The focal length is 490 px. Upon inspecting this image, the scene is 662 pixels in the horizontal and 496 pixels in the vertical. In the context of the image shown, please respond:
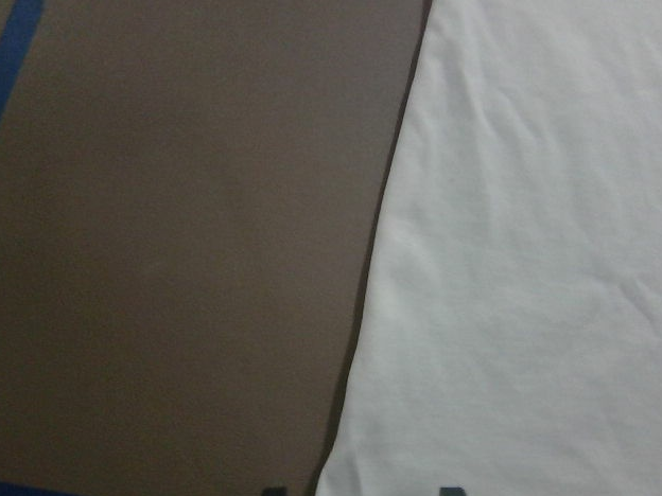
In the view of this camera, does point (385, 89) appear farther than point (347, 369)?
Yes

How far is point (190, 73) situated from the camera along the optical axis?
0.598ft

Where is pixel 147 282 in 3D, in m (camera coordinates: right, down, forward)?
(-0.062, 0.012, 0.166)

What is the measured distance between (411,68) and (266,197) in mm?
80

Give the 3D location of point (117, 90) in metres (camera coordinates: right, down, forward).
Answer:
(-0.077, -0.056, 0.176)

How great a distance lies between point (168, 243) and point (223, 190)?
0.088 feet

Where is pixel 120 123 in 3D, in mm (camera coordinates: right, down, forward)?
(-75, -44, 174)

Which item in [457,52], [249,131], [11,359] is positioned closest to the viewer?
[11,359]

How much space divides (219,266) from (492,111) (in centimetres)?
12.5

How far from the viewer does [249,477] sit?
0.524 feet

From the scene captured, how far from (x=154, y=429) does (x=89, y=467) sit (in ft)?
0.07

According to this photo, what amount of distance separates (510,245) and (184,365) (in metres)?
0.13

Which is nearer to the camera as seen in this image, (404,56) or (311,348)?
(311,348)

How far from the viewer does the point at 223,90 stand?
183 millimetres

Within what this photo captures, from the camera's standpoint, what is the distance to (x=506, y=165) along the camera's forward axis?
0.648ft

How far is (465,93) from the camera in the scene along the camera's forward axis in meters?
0.20

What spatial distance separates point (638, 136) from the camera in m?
0.21

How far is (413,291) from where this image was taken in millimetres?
181

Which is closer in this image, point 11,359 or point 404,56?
point 11,359

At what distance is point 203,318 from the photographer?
0.17 metres

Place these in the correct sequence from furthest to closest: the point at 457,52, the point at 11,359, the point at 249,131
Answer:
the point at 457,52, the point at 249,131, the point at 11,359

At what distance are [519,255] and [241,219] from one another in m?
0.11

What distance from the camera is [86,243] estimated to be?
16.5 cm
